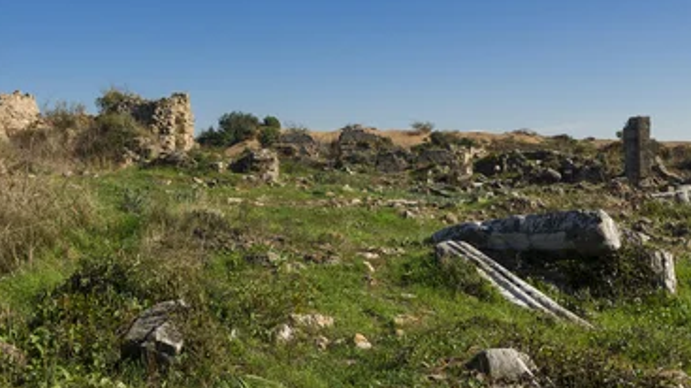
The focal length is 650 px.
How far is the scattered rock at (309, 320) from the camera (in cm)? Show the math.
Endpoints: (291, 320), (334, 320)
Physical size ~ 37.6 cm
Size in pixels = 334 - 291 = 43 px
Depth = focal length * physical size / size in pixels = 650 * 37.6 / 43 = 568.4 cm
